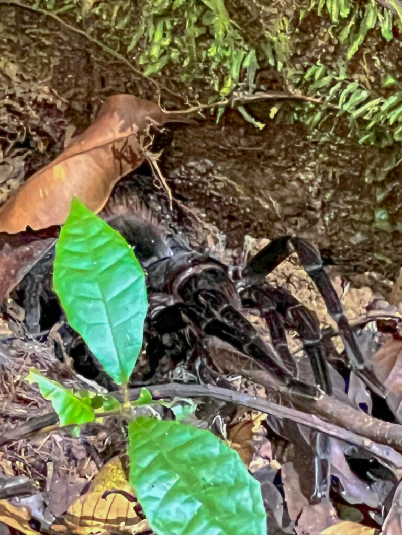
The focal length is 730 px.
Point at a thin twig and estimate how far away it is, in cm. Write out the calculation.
Pixel: (250, 99)
Edge pixels: (162, 108), (337, 107)
Size in pixels = √((337 - 162)² + (108 - 107)²) = 175 px
Actual size ≈ 9.5 cm
Distance from the camera = focal length × actual size / size in pixels = 730 × 9.5 / 175 = 39.6 cm
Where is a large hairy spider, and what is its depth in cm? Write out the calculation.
Pixel: (215, 293)
Edge pixels: (38, 266), (381, 386)
Size in pixels = √((381 - 38)² + (386 - 266)²) = 363 px
Actual size ≈ 20.1 cm
Distance from the camera = focal length × actual size / size in pixels = 730 × 20.1 / 363 = 40.4 cm
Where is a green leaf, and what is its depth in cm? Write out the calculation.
Pixel: (101, 290)
Edge pixels: (74, 198), (127, 381)
Size in pixels = √((127 - 74)² + (381 - 198)²) = 191 px
Actual size ≈ 8.4 cm
Distance from the camera = focal length × actual size / size in pixels = 730 × 8.4 / 191 = 32.1 cm
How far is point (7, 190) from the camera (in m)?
0.398
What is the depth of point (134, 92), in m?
0.399
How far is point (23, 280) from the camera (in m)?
0.393
